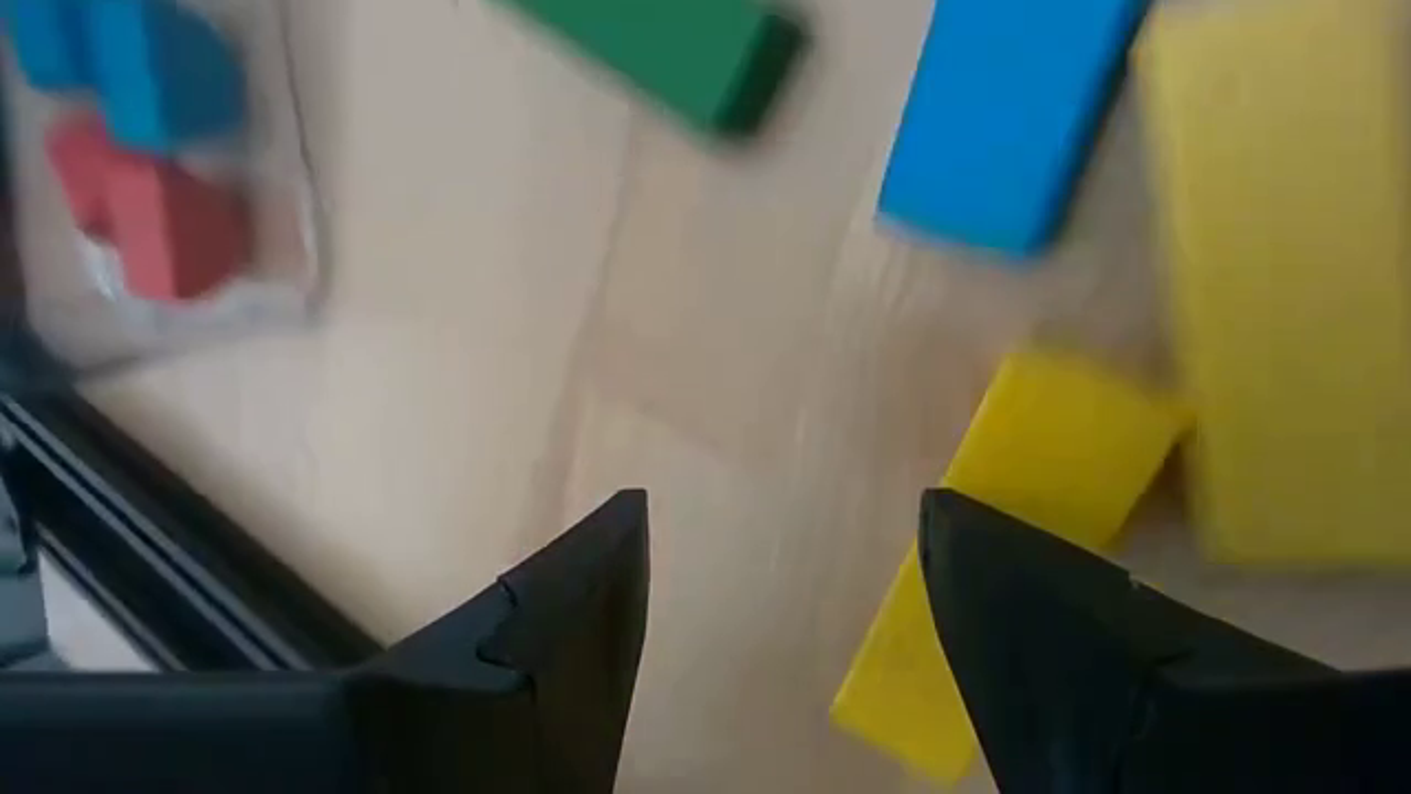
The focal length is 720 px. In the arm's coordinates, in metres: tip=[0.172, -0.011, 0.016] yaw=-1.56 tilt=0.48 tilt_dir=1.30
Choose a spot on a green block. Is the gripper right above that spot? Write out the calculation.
Green block: pixel (702, 51)
Going straight down, the gripper lands at: (844, 467)
Error right in the picture ≈ -0.023 m
Error up in the picture ≈ 0.075 m
Picture right, in the arm's axes = (cos(yaw), sin(yaw)) = (cos(-1.56), sin(-1.56)) = (0.011, -1.000)
Picture up, in the arm's axes = (-sin(yaw), cos(yaw)) = (1.000, 0.011)
Move = error right × picture right + error up × picture up = -0.023 × (0.011, -1.000) + 0.075 × (1.000, 0.011) = (0.075, 0.024) m
New position = tip + move = (0.172, -0.011) + (0.075, 0.024) = (0.247, 0.013) m
Distance to move = √(0.075² + 0.024²) = 0.079 m
Lined up (within 0.02 m)? 0.079 ≥ 0.02, so no
